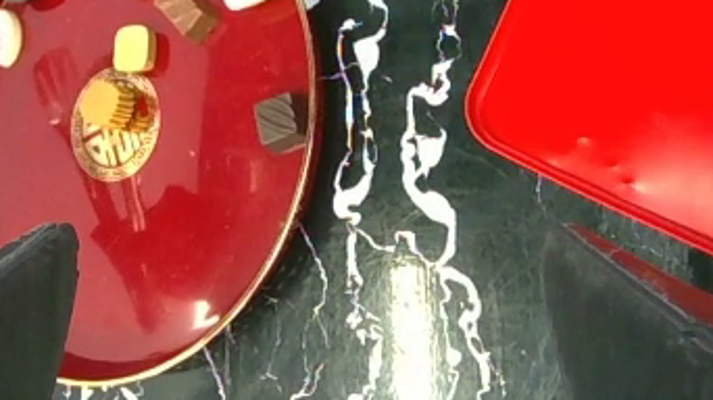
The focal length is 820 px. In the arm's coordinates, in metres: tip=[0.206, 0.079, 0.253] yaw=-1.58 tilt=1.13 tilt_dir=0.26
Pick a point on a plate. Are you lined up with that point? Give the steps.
Plate: at (184, 209)
Going straight down, the gripper lands at: (581, 267)
Gap right in the image ≈ -0.214 m
Gap up in the image ≈ 0.037 m
Image right, in the arm's axes = (cos(yaw), sin(yaw)) = (cos(-1.58), sin(-1.58)) = (-0.009, -1.000)
Image up, in the arm's axes = (-sin(yaw), cos(yaw)) = (1.000, -0.009)
Move = gap right · image right + gap up · image up = -0.214 · (-0.009, -1.000) + 0.037 · (1.000, -0.009) = (0.039, 0.214) m
Goal = tip + move = (0.206, 0.079) + (0.039, 0.214) = (0.245, 0.293) m
Length of the move = √(0.039² + 0.214²) = 0.218 m
Lined up (within 0.02 m)? 0.218 ≥ 0.02, so no
